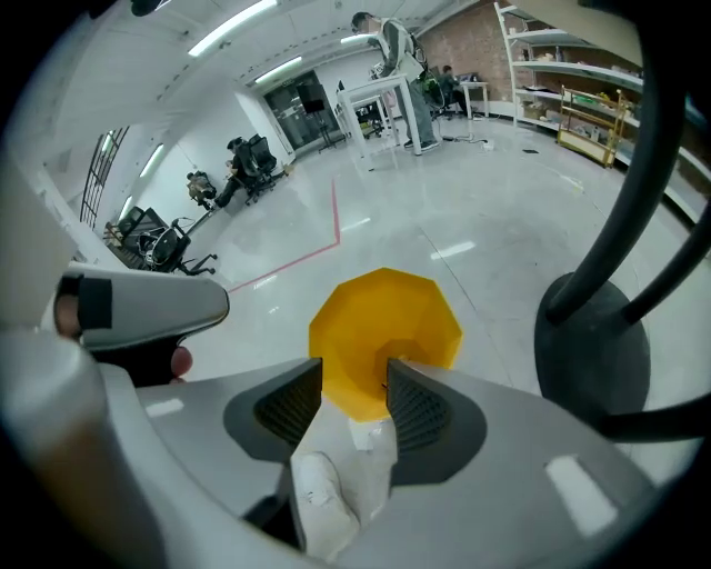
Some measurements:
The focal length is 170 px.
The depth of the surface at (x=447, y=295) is 504 mm.
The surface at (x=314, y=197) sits 1517 mm from the camera.
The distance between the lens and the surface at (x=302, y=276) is 821 mm.
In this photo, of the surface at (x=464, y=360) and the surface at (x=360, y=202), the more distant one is the surface at (x=360, y=202).
